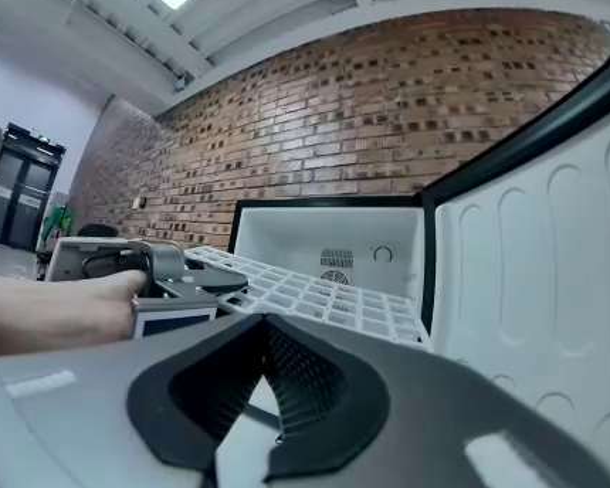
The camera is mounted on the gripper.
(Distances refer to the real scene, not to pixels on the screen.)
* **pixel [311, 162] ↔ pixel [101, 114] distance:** 250.9 in
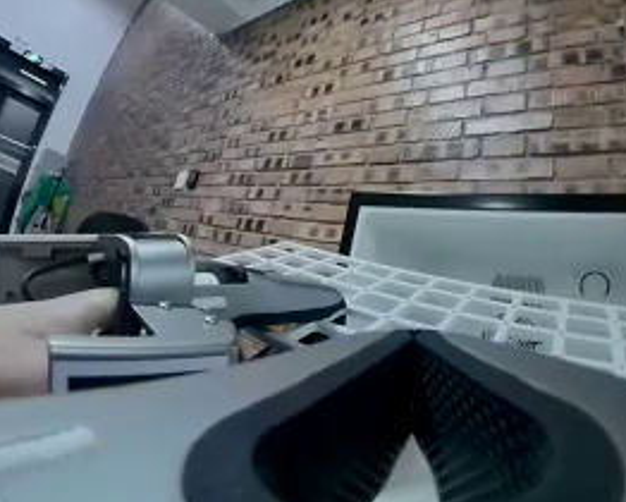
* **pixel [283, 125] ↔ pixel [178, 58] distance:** 76.7 in
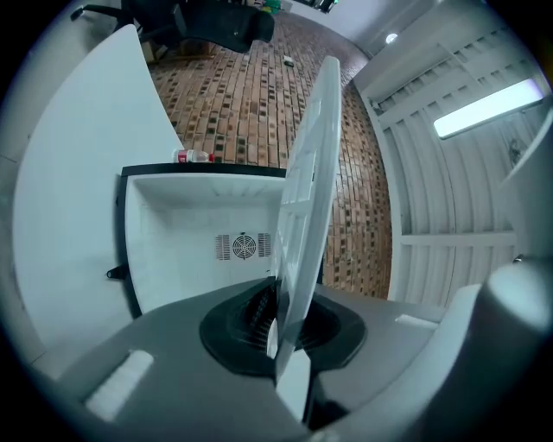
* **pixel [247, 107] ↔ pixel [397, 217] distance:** 68.4 in
